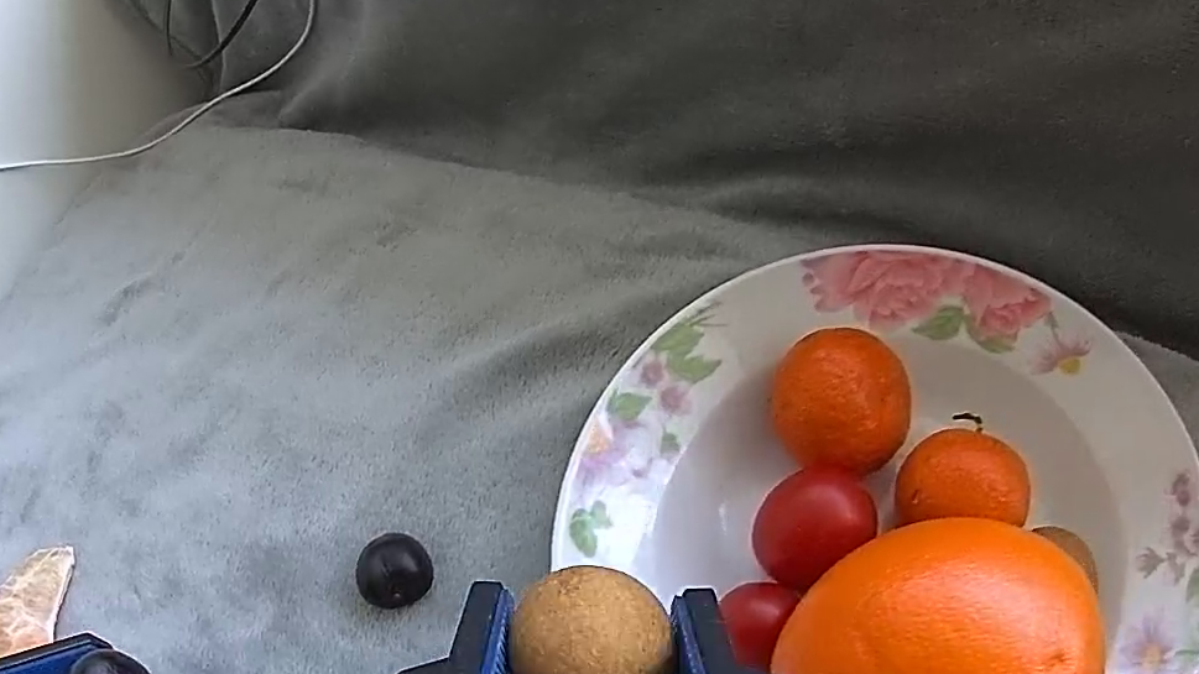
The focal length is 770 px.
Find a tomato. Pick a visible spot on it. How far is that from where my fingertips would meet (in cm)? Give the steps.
Where the fingertips would meet: pixel (588, 627), depth ≈ 12.9 cm
Tomato: pixel (822, 513), depth ≈ 17.9 cm
Ahead = object depth - fingertip depth = 17.9 - 12.9 = 5.0 cm
Right of the fingertips ≈ 5.7 cm
Down from the fingertips ≈ -1.3 cm
Total distance = sqrt(ahead^2 + right^2 + down^2) = sqrt(5.0^2 + 5.7^2 + (-1.3)^2) = 7.7 cm
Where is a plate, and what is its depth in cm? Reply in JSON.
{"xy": [677, 458], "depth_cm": 21.2}
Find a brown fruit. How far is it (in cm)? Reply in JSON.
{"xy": [588, 631], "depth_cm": 10.9}
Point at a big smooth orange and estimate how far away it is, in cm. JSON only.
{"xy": [952, 648], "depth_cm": 12.5}
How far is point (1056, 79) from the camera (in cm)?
17.8
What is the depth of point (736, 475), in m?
0.214
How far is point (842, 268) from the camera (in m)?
0.216
